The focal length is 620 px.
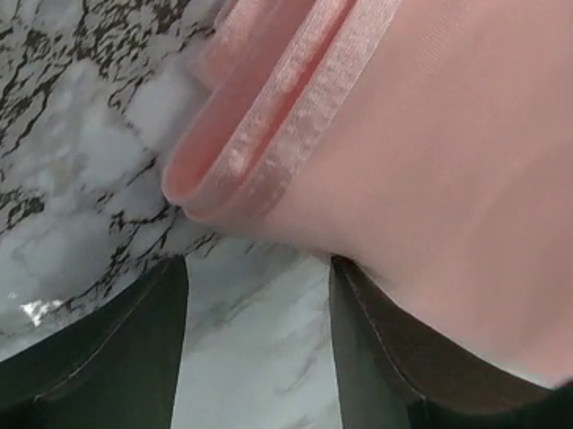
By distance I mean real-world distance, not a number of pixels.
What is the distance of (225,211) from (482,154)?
72mm

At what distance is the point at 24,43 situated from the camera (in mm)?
120

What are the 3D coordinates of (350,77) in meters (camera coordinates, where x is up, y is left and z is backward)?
(0.026, -0.012, -0.117)

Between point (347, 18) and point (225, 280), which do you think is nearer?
point (347, 18)

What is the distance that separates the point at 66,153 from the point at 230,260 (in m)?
0.049

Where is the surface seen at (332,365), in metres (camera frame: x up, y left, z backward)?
(-0.045, -0.014, -0.185)

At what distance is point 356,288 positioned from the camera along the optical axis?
11.7cm

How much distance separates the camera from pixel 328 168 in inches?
5.38

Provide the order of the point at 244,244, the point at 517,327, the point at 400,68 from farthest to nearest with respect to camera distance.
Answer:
1. the point at 517,327
2. the point at 244,244
3. the point at 400,68

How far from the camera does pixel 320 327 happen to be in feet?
0.580

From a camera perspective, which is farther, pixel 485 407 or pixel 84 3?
pixel 84 3

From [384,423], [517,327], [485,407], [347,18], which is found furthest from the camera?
[517,327]

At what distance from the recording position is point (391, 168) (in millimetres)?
147

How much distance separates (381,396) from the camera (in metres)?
0.075

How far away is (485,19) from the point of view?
0.141 meters

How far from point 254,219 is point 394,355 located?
0.173 ft

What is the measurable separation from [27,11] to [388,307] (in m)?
0.089

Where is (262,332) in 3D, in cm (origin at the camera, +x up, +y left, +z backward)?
(-3.2, 0.7, -17.1)

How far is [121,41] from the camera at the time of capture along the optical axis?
12.6 cm

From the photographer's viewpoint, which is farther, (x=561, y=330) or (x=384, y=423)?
(x=561, y=330)

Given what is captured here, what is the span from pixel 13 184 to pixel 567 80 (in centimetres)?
13.8

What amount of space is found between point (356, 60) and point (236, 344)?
0.088m

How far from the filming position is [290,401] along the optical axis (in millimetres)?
185
